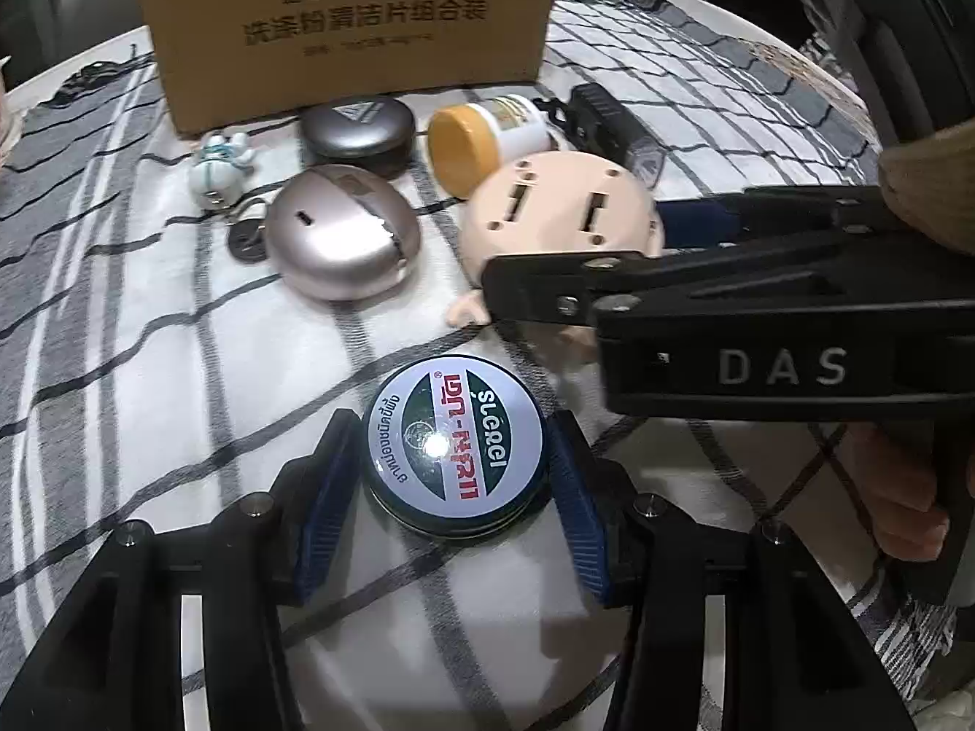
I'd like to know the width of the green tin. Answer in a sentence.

The green tin has a width of 1.8 in.

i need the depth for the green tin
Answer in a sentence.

As far as I can tell, the green tin is 4.1 in from the camera.

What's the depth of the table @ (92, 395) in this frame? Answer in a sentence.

The camera is separated from the table by 4.8 in.

